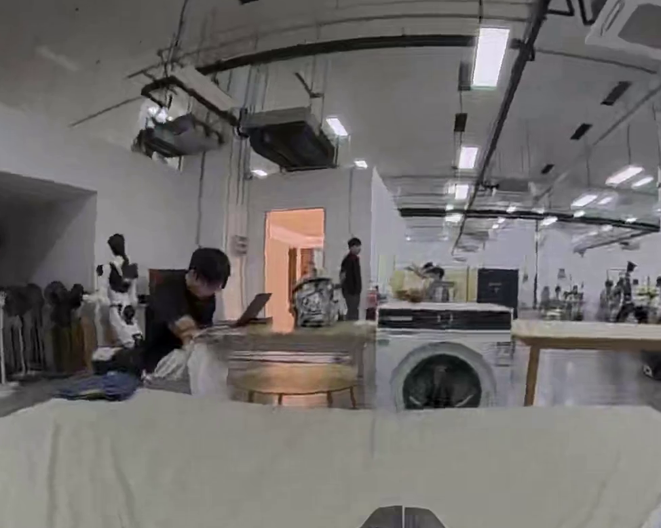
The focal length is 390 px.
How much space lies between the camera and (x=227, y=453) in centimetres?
76.2

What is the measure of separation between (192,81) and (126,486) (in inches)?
184.26

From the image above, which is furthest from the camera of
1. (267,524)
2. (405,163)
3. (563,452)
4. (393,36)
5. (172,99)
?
(405,163)

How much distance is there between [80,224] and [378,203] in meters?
5.117

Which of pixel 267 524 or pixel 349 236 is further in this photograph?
pixel 349 236

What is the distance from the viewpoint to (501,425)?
84.7 cm

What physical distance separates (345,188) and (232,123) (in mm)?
2278

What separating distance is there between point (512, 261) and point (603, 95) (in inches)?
167.82

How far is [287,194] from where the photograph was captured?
7.174 m

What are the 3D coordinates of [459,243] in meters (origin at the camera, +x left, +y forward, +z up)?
(-2.757, 8.036, 0.496)

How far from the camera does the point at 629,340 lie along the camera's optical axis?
51.30 inches

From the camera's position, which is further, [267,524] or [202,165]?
[202,165]

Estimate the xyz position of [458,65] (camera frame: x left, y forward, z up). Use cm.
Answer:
(-222.3, 659.3, 390.5)

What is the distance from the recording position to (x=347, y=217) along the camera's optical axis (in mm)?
6845

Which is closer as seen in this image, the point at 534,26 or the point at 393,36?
the point at 534,26

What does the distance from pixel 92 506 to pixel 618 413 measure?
130.2 cm

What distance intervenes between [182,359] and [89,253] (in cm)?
395.5

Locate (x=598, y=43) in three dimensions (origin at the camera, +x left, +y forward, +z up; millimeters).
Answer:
(-2290, 2656, 2214)

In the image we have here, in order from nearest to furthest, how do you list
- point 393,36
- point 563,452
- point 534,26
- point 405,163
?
1. point 563,452
2. point 534,26
3. point 393,36
4. point 405,163

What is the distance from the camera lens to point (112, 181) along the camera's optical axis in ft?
17.039

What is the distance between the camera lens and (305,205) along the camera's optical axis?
23.181 feet

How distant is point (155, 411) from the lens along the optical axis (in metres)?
1.056

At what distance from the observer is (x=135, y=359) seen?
364.1 centimetres
